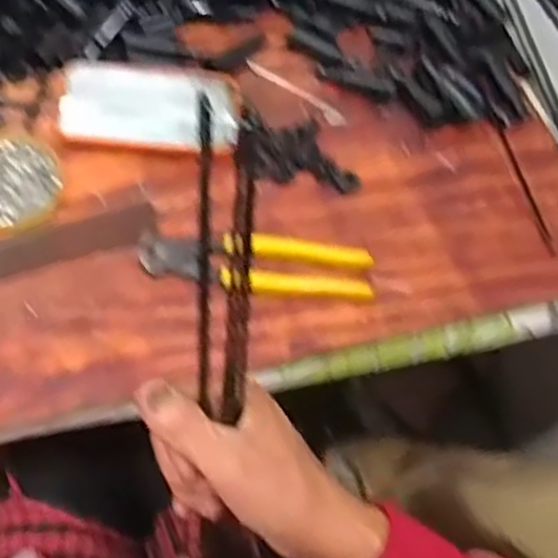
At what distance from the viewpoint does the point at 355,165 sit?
593 mm

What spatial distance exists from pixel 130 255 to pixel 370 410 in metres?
0.818

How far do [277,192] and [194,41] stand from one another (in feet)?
0.543

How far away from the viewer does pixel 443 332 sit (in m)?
0.558

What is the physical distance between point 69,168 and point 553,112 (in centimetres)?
42.1

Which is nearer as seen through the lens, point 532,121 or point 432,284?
point 432,284

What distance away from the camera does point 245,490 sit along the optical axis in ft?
1.190

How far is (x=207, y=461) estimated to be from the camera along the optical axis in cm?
36.2

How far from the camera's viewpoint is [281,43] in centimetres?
63.5

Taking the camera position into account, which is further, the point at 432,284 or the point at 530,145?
the point at 530,145

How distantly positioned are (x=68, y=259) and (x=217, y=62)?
217 millimetres

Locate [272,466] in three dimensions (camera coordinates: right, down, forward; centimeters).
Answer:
(-0.5, 9.2, 36.7)

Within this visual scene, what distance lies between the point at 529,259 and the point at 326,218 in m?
0.157

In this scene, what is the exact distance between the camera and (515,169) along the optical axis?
23.80 inches

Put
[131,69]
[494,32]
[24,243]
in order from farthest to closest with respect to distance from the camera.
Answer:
[494,32], [131,69], [24,243]

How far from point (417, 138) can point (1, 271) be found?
1.160 ft

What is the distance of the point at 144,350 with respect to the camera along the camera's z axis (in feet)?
1.613

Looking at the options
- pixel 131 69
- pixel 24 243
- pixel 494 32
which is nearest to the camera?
pixel 24 243

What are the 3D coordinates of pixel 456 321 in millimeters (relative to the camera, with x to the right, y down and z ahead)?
(126, 29, 554)

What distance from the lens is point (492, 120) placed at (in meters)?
0.616

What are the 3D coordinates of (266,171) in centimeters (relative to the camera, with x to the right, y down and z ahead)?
(-1.2, -8.6, 56.4)

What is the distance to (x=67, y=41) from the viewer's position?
0.582 metres

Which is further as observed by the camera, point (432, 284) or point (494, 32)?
point (494, 32)
